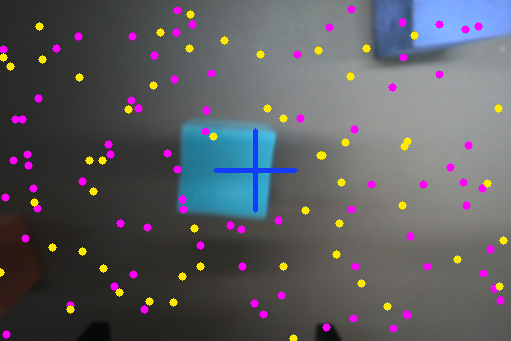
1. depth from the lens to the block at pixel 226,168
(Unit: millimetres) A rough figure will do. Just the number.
229
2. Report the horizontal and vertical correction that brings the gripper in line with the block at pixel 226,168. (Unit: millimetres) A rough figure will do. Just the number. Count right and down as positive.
(4, -77)
